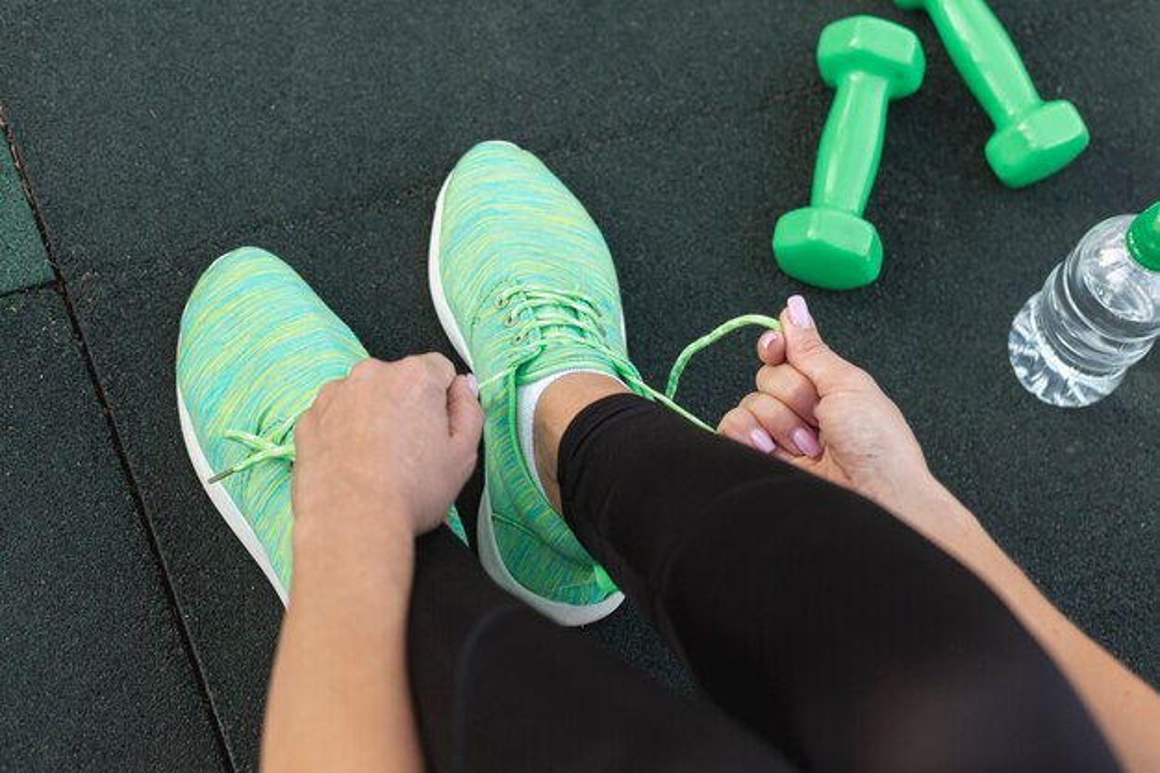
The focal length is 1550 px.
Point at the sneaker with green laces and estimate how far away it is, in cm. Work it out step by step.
Position in the image: (525, 338)
Edges: (510, 145), (558, 620)
Apparent span = sqrt((558 - 510)**2 + (620 - 145)**2) = 477 px
True span ~ 25.5 cm
Distance = focal length * true span / apparent span = 1550 * 25.5 / 477 = 82.9 cm
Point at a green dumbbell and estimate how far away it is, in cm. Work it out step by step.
Position in the image: (849, 152)
Edges: (819, 286), (879, 19)
Apparent span = sqrt((879 - 819)**2 + (286 - 19)**2) = 274 px
True span ~ 15.6 cm
Distance = focal length * true span / apparent span = 1550 * 15.6 / 274 = 88.2 cm
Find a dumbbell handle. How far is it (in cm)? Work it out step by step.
Position in the image: (851, 143)
Edges: (836, 208), (868, 75)
Apparent span = sqrt((868 - 836)**2 + (208 - 75)**2) = 137 px
True span ~ 7.8 cm
Distance = focal length * true span / apparent span = 1550 * 7.8 / 137 = 88.2 cm
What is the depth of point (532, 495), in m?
0.765
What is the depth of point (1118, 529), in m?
0.886
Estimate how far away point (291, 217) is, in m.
0.892
